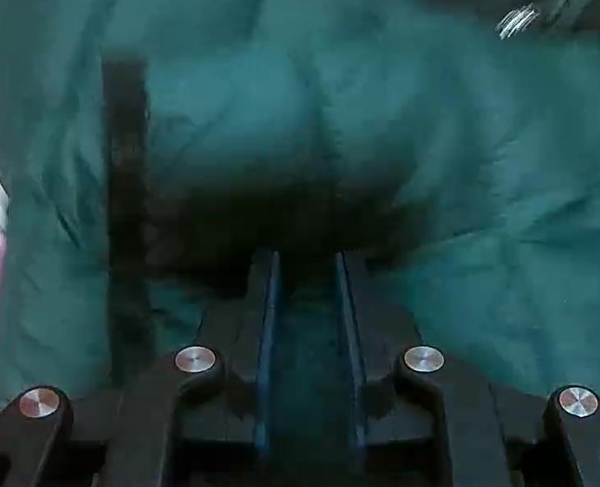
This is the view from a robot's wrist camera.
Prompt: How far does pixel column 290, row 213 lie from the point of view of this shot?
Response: 12.5 centimetres

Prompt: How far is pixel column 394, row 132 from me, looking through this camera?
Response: 13.2 centimetres

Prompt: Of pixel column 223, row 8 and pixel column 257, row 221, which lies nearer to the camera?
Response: Pixel column 257, row 221

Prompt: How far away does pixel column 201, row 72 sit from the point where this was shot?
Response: 12.9 centimetres

